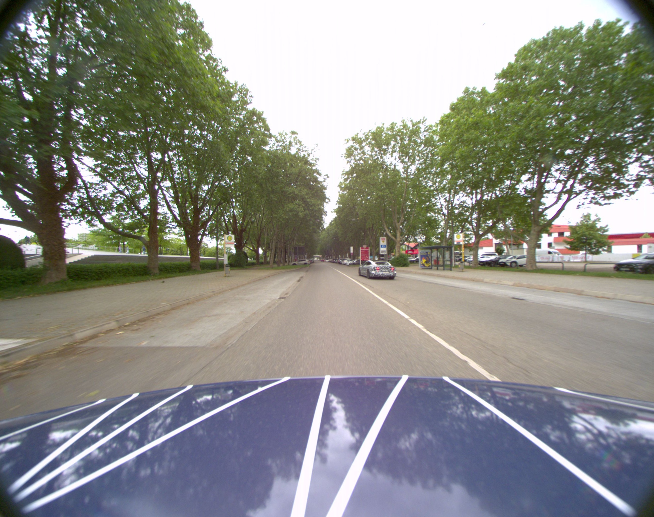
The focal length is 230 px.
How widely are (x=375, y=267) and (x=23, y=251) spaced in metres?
19.2

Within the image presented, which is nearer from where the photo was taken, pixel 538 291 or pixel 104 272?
pixel 538 291

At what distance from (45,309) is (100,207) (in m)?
15.1

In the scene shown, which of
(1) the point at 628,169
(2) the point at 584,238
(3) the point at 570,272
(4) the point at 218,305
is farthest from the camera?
(2) the point at 584,238

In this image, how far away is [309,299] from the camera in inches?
388

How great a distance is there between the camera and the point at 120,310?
7.14 metres

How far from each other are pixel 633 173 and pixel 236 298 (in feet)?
99.0

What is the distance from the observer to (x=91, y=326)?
17.7 feet

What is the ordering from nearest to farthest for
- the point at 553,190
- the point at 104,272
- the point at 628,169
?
the point at 104,272 → the point at 628,169 → the point at 553,190

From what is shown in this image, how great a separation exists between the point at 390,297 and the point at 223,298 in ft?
23.8

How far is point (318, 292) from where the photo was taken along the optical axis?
38.3ft

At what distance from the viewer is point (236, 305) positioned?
8.81 meters

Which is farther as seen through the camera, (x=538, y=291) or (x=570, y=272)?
(x=570, y=272)

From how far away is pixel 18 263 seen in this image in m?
11.2

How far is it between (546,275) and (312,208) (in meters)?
22.5

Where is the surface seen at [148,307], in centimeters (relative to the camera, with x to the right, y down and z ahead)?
(-597, 153, 762)

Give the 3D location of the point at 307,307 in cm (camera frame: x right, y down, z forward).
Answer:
(-75, 164, 820)

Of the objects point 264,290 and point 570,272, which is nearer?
point 264,290

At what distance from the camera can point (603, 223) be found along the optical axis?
3374 cm

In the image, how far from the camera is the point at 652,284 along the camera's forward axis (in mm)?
10108

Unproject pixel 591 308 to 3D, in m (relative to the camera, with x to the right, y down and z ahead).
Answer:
(8.16, 1.46, 7.12)

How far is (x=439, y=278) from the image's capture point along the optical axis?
656 inches

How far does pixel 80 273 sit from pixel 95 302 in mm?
7618
